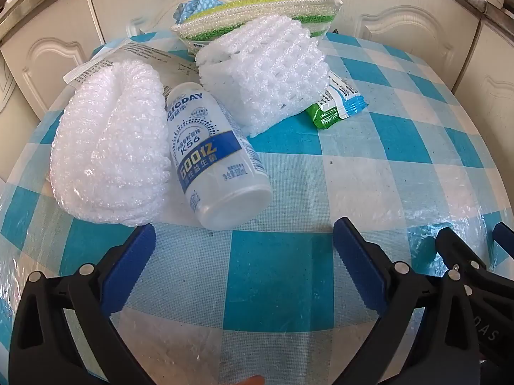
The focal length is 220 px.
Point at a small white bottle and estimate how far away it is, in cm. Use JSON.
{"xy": [222, 177], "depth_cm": 8.9}
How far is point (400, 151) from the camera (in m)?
0.148
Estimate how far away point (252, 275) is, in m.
0.100
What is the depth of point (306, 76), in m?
0.119
